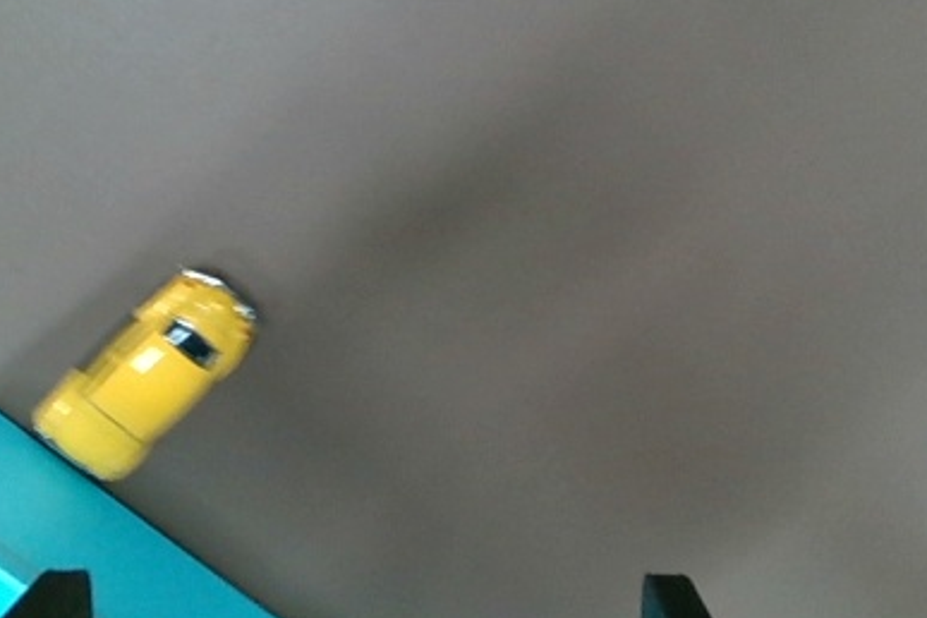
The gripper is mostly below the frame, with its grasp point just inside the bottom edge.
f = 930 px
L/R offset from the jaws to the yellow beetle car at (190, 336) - 9.3 cm left
